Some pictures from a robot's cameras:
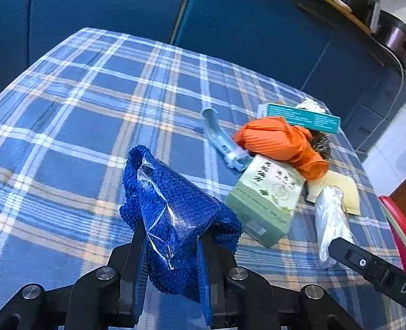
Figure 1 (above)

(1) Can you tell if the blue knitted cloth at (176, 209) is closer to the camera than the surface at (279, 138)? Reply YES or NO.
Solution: YES
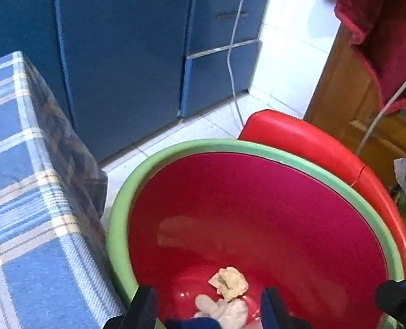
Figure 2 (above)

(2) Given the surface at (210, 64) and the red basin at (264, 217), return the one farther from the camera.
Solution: the surface at (210, 64)
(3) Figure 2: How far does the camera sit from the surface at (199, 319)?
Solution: about 34 cm
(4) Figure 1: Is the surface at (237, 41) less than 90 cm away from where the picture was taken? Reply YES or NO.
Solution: YES
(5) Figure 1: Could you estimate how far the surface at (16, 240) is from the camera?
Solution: about 12 cm
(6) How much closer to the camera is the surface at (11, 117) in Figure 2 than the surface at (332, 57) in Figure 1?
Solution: 52 cm
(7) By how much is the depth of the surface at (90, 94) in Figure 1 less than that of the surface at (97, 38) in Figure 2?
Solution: 34 cm
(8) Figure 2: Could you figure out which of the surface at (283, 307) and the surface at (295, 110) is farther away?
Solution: the surface at (295, 110)
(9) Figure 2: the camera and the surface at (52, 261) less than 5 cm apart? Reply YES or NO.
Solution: NO
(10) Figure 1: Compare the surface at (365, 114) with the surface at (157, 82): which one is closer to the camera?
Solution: the surface at (157, 82)
